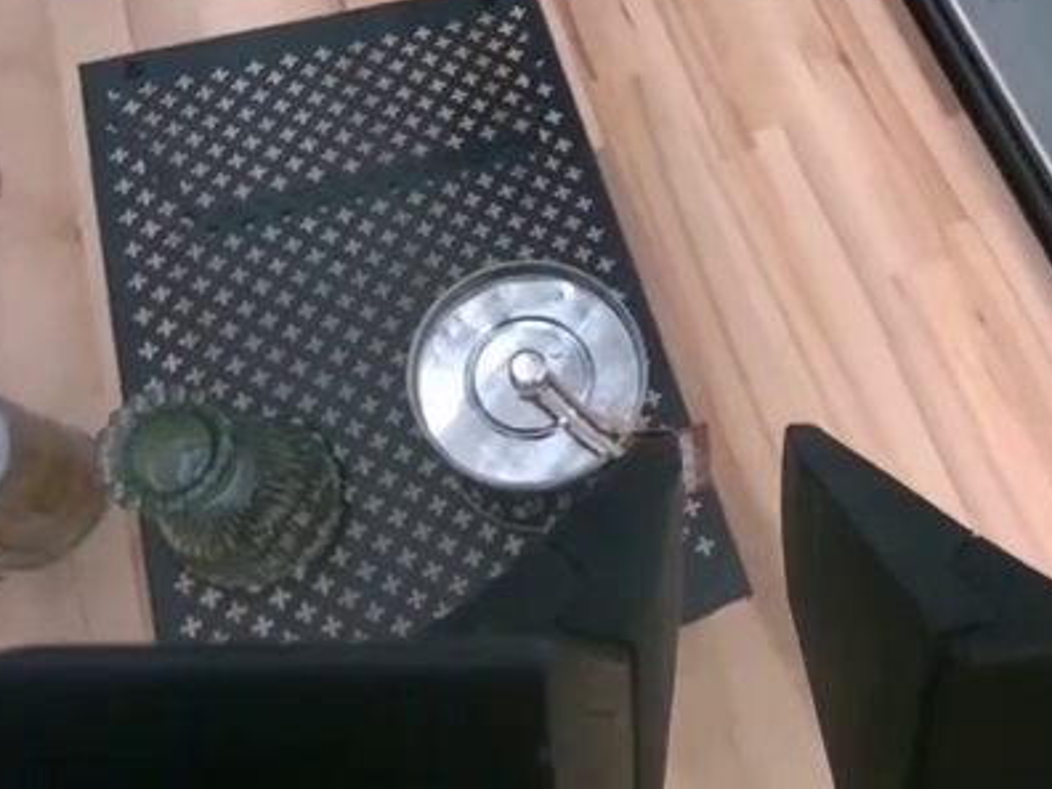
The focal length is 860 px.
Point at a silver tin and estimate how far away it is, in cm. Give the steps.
Location: (529, 362)
Opposite edges: (410, 375), (646, 375)
Span in the image = 646 − 410 = 236 px
Real span ≈ 7.4 cm
Depth = focal length × real span ÷ span in the image = 860 × 7.4 ÷ 236 = 27.0 cm
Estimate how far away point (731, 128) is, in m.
0.582
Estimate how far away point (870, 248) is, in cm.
55.8
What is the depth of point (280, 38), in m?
0.412
